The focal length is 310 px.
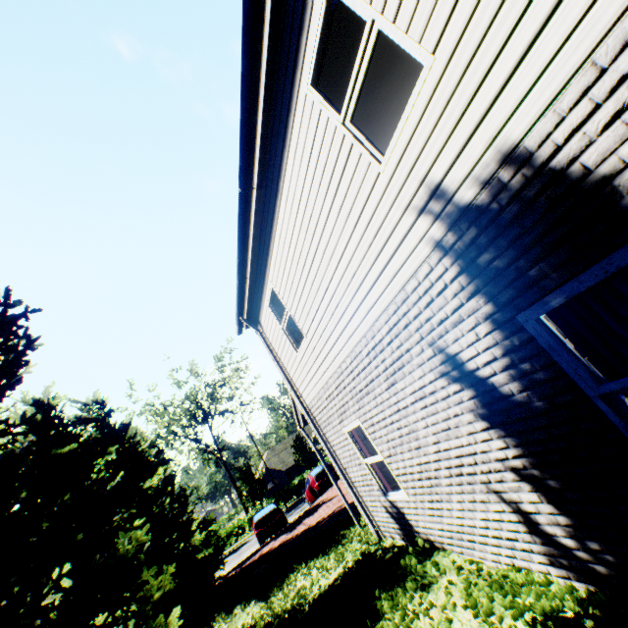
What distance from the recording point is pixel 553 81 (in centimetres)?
193

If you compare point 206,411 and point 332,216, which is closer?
point 332,216

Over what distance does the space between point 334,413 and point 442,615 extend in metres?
3.61

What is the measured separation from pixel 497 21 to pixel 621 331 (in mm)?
2354

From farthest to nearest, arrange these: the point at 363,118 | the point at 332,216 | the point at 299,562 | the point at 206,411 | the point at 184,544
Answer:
the point at 206,411 > the point at 184,544 > the point at 299,562 > the point at 363,118 > the point at 332,216

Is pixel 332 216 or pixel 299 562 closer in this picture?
pixel 332 216

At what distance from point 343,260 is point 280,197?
180cm

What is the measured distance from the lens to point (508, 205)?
7.90 ft

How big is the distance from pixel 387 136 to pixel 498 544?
6973 mm

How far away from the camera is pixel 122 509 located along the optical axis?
9.48 metres

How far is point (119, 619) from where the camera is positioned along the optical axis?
13.3 ft

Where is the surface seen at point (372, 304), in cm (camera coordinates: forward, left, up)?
(432, -80, 13)

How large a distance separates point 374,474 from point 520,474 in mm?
3724

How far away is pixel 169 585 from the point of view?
9344mm

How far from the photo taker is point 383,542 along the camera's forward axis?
7102 mm

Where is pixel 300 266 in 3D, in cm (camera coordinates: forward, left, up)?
(567, 24, 86)

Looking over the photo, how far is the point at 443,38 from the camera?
2.36 meters

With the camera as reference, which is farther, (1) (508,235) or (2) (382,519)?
(2) (382,519)

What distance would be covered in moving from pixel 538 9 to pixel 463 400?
3297 millimetres

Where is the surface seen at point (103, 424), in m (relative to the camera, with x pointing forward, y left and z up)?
(14.05, 9.42, -4.94)

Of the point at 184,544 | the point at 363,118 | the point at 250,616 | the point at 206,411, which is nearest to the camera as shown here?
the point at 363,118

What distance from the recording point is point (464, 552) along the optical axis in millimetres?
4719

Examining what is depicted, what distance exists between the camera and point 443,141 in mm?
2648
